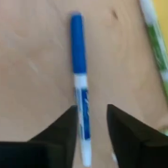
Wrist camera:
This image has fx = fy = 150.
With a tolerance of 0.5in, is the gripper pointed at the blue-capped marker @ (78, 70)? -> No
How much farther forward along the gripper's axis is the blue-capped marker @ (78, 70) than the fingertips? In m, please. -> 0.030m
